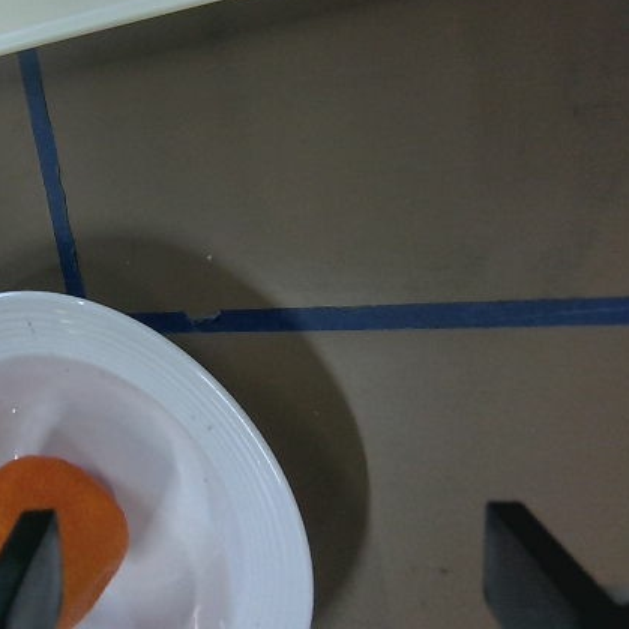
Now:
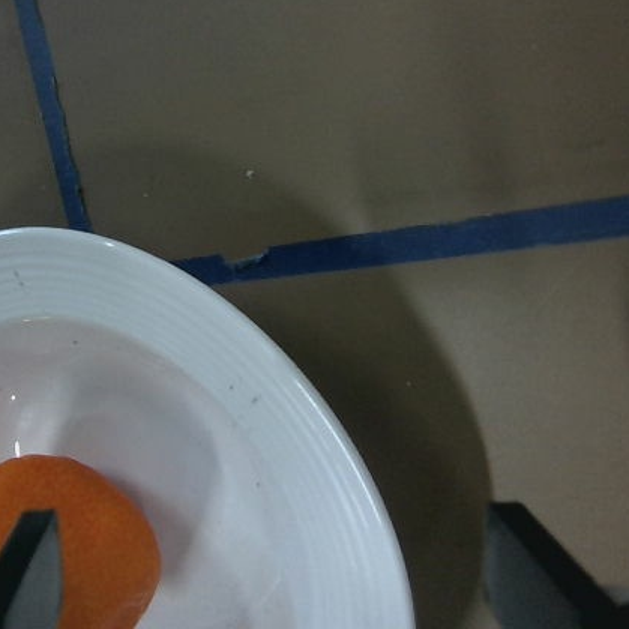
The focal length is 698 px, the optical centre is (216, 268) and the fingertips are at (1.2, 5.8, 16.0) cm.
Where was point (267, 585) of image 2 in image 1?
[209, 554]
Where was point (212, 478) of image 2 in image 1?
[170, 473]
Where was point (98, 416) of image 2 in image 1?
[82, 426]
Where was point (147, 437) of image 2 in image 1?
[121, 443]
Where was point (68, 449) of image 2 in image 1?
[58, 450]
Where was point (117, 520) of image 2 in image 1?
[100, 508]
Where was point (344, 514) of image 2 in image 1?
[269, 507]
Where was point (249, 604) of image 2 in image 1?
[195, 567]
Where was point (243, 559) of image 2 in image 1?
[191, 534]
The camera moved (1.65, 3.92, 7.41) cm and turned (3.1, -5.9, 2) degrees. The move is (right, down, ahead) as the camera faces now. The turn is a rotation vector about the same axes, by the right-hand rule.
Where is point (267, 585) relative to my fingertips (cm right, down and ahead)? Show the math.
Match in image 1: (209, 554)
Lens distortion: small
Corrected for the turn = (209, 554) rotated by (-3.1, 5.9, -2) degrees = (293, 600)
Parallax in x = 293 - 267 = 26 px
Pixels from centre = 293 - 216 = 77 px
Depth = (focal length * move right - pixels from centre * move ahead) / parallax = (698 * 1.65 - 77 * 7.41) / 26 = (1151.7 - 570.57) / 26 = 581.13 / 26 = 22.4 cm
Right of the camera = (x - centre x) * depth / focal length = (267 - 216) * 22.4 / 698 = 1.6 cm
Down from the camera = (y - centre y) * depth / focal length = (585 - 268) * 22.4 / 698 = 10.2 cm
From the fingertips = (right, down, depth) - fingertips = (1.6, 10.2, 22.4) - (1.2, 5.8, 16.0) = (0.4, 4.4, 6.4) cm
Would closing now pinch that exact spot? no
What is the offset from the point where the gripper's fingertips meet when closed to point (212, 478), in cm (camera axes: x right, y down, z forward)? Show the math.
Match in image 1: (170, 473)
Lens distortion: small
Corrected for the turn = (170, 473) rotated by (-3.1, 5.9, -2) degrees = (250, 515)
Parallax in x = 250 - 212 = 38 px
Pixels from centre = 250 - 216 = 34 px
Depth = (focal length * move right - pixels from centre * move ahead) / parallax = (698 * 1.65 - 34 * 7.41) / 38 = (1151.7 - 251.94) / 38 = 899.76 / 38 = 23.7 cm
Right of the camera = (x - centre x) * depth / focal length = (212 - 216) * 23.7 / 698 = -0.1 cm
Down from the camera = (y - centre y) * depth / focal length = (478 - 268) * 23.7 / 698 = 7.1 cm
From the fingertips = (right, down, depth) - fingertips = (-0.1, 7.1, 23.7) - (1.2, 5.8, 16.0) = (-1.3, 1.3, 7.7) cm
Would closing now pinch that exact spot? no
